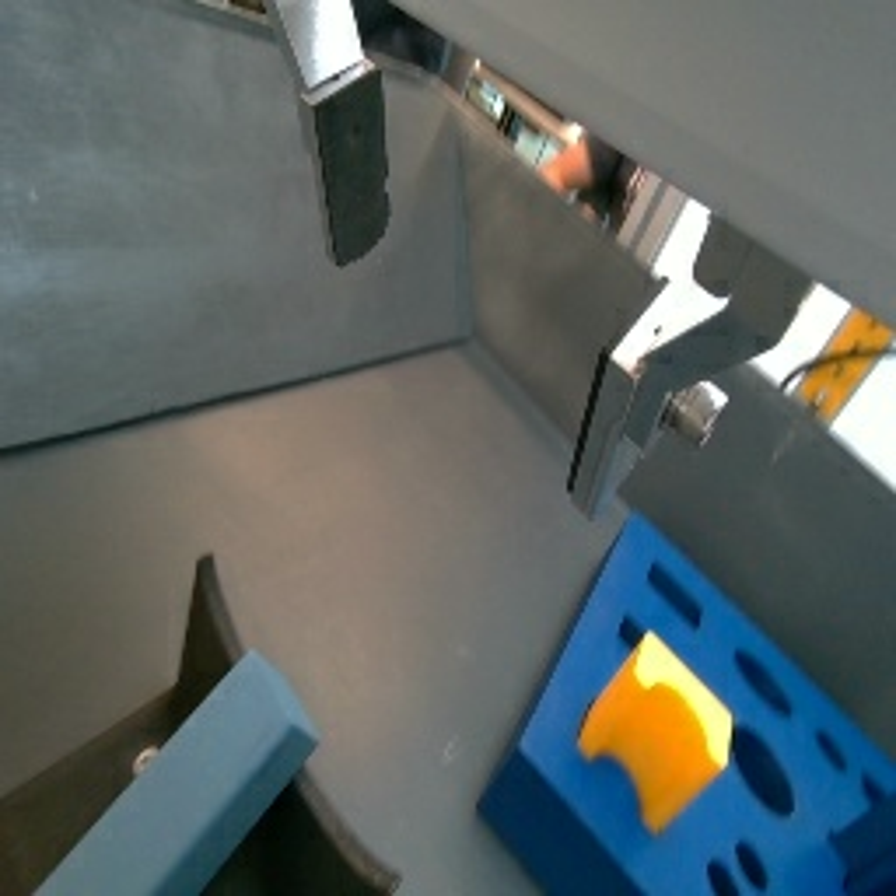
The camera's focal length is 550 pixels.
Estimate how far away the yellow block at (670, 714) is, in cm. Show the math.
Physical span ≈ 5.3 cm
Edges: (621, 764), (702, 683)
Span in the image = √((702 - 621)² + (764 - 683)²) = 115 px
Distance from the camera = focal length × physical span / span in the image = 550 × 5.3 / 115 = 25.3 cm
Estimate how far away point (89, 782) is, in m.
0.219
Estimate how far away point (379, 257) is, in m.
0.517
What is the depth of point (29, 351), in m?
0.303
